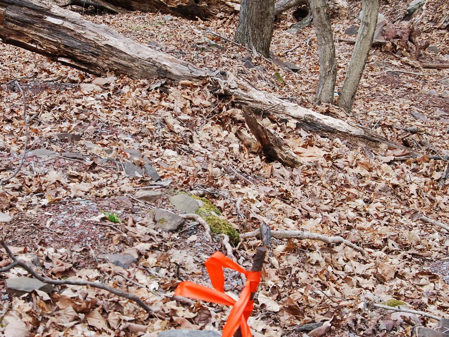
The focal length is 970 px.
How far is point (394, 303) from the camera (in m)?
2.769
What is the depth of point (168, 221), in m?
3.410
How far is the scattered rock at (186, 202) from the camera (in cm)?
368.0
